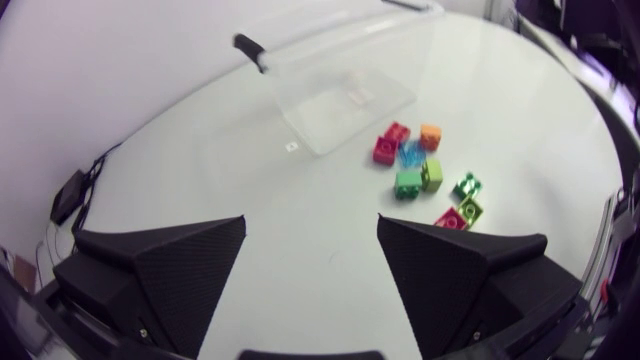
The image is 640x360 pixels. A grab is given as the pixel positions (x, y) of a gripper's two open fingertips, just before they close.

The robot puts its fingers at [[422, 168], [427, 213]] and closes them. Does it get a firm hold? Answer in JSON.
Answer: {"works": false, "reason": "blocked"}

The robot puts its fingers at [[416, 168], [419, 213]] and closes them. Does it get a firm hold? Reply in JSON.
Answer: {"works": false, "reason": "blocked"}

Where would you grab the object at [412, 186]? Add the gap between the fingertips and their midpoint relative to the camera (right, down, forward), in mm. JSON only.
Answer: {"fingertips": [[405, 168], [406, 213]], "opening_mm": 66, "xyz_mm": [125, 35, 277]}

